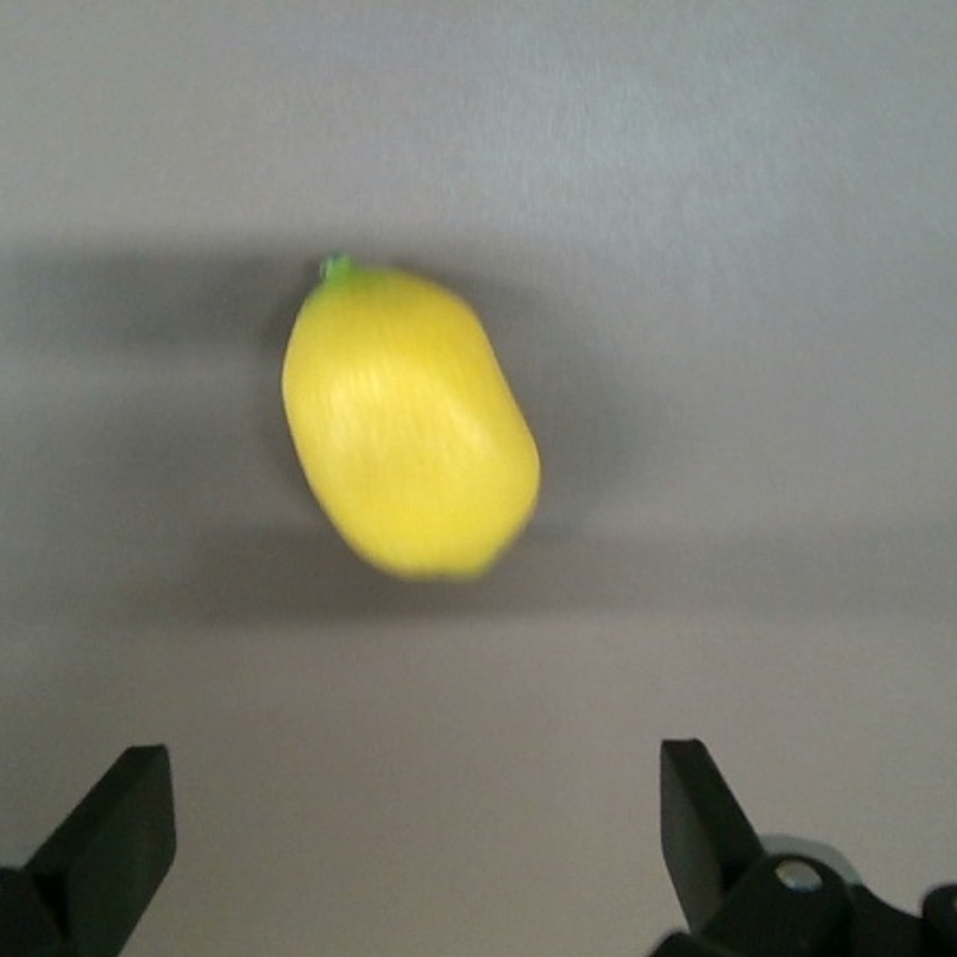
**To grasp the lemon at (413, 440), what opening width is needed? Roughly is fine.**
0.06 m

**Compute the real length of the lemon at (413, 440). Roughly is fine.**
0.10 m

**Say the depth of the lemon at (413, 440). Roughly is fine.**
0.21 m

